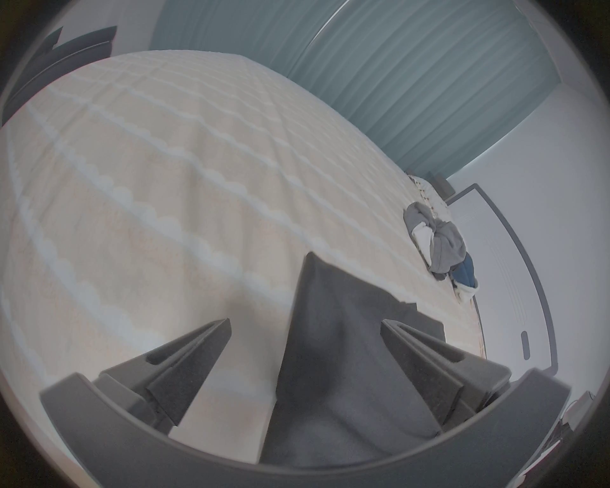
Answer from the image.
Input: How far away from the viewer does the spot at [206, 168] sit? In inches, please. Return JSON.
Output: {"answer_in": 6}
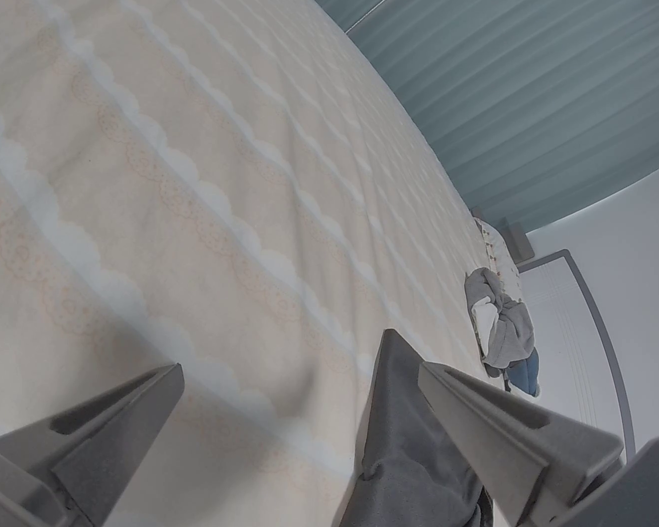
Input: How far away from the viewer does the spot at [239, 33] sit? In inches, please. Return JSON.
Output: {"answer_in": 9}
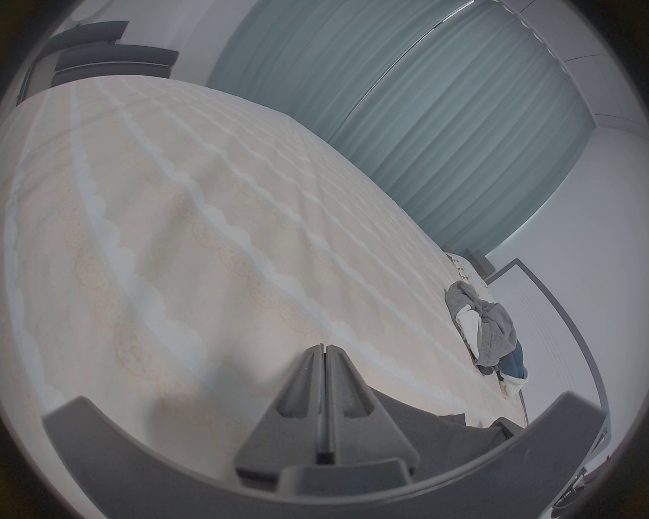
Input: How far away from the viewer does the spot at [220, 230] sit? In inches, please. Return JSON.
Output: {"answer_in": 5}
